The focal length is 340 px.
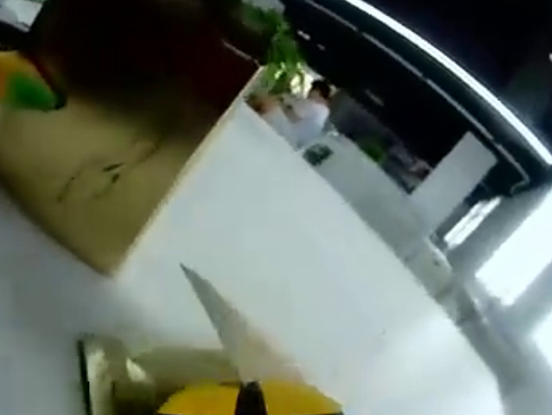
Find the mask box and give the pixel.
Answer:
(114,117)

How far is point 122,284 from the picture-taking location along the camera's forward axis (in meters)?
0.197

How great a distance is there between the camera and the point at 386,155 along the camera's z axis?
5.203m

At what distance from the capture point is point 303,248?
48.6 centimetres

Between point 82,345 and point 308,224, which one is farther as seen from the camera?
point 308,224

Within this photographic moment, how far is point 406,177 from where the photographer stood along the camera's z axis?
514.2 cm

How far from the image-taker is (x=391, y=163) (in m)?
5.191

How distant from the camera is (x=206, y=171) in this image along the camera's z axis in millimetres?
456

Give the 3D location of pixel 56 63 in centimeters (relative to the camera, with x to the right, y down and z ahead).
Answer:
(-11.6, -8.1, 14.3)

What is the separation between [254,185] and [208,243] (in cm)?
25.0

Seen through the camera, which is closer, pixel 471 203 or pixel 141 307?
pixel 141 307

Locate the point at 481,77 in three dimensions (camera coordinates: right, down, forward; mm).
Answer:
(2553, -1624, 3411)

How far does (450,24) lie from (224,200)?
386.6cm

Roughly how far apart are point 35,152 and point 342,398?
304 mm

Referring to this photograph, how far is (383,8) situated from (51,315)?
4.619 meters

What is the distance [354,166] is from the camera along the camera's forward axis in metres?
1.282

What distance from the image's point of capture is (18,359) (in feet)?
0.354

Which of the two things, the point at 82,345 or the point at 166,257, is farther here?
the point at 166,257
